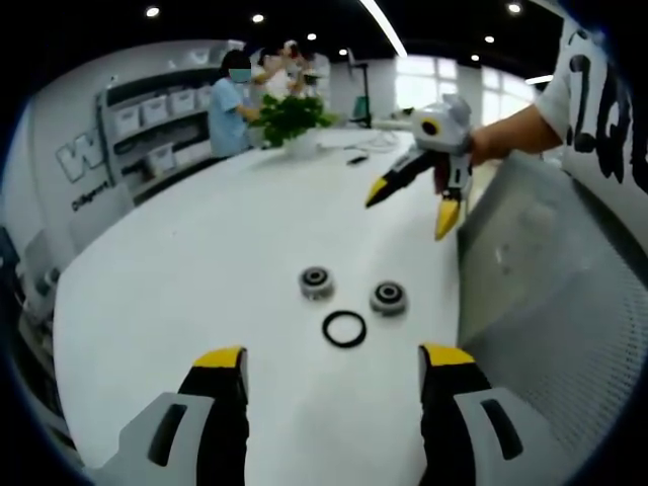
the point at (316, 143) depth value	87.7 cm
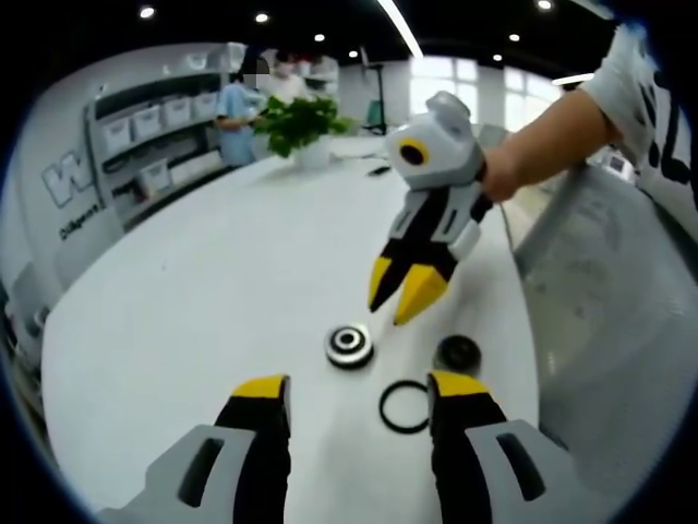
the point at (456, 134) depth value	15.5 cm
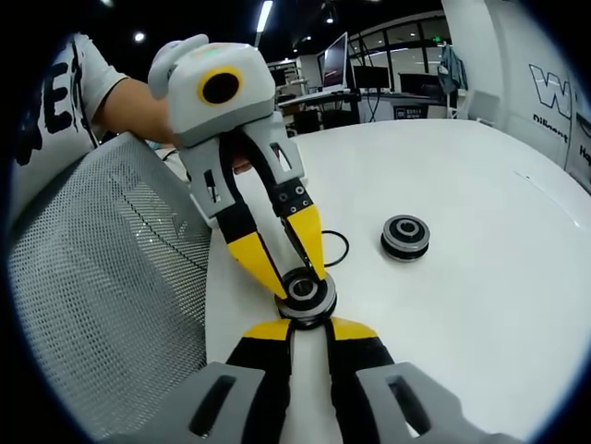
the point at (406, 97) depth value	149.6 cm
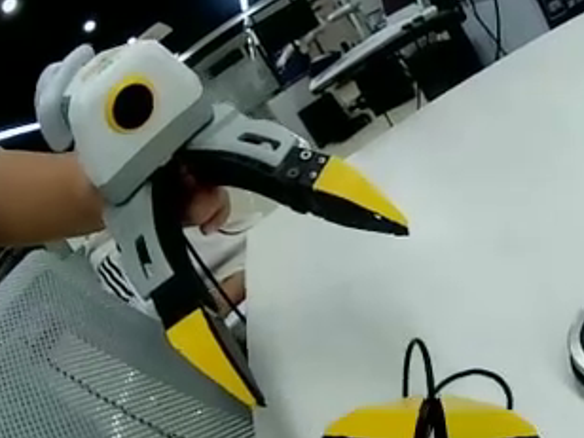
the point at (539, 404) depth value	12.3 cm
